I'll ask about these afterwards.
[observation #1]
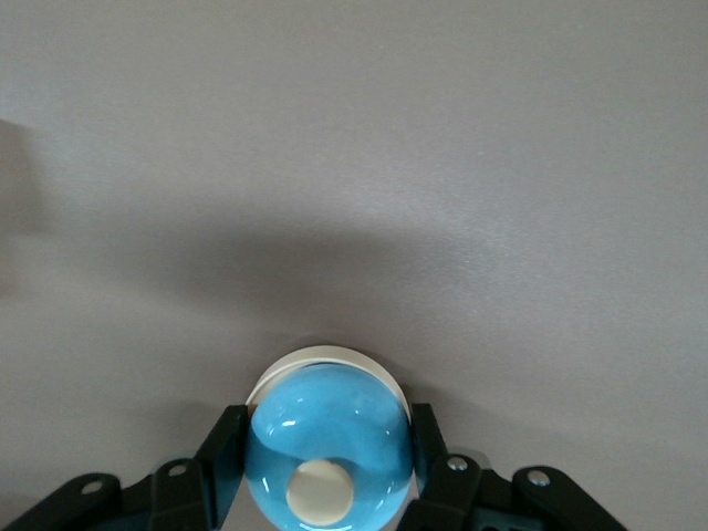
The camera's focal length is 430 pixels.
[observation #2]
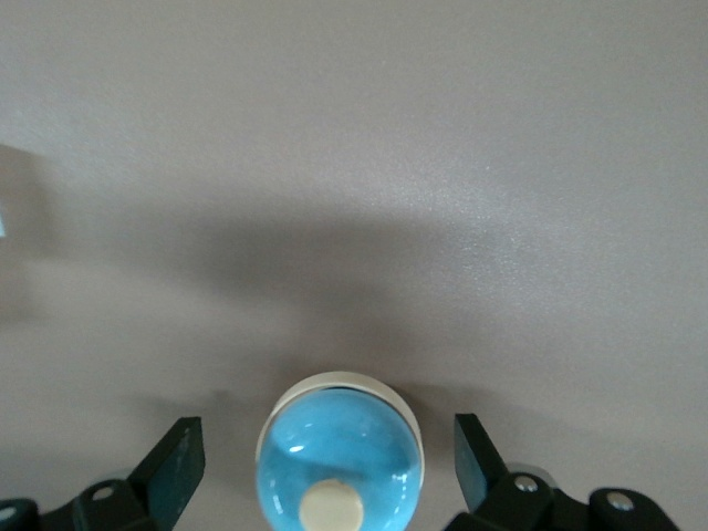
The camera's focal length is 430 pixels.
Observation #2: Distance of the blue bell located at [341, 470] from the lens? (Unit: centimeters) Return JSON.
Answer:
{"answer_cm": 13.1}
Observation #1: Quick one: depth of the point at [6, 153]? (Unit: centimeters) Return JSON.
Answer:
{"answer_cm": 16.8}
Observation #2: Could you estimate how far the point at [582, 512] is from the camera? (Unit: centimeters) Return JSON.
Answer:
{"answer_cm": 10.0}
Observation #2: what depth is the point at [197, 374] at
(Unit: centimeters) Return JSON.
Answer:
{"answer_cm": 17.2}
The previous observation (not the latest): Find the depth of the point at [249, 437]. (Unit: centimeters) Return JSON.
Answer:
{"answer_cm": 13.7}
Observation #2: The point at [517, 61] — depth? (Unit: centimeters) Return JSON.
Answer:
{"answer_cm": 15.7}
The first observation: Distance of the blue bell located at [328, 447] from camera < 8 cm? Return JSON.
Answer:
{"answer": false}
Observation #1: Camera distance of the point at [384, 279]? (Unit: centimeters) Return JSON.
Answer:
{"answer_cm": 16.6}
